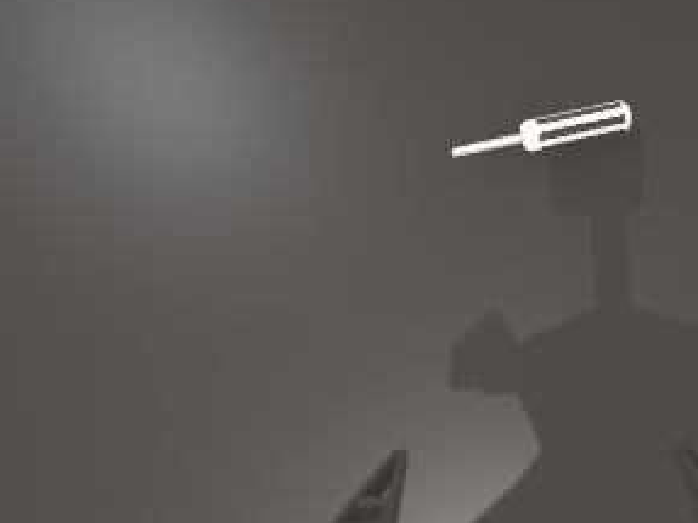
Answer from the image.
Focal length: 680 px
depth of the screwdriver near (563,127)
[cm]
40.6 cm

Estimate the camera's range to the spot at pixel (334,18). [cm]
49.5 cm

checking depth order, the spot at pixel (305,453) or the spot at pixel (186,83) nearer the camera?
the spot at pixel (305,453)

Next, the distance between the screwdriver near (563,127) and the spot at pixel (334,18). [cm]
19.2 cm

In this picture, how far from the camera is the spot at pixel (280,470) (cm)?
41.5 cm

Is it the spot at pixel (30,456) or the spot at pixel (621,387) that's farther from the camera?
the spot at pixel (30,456)

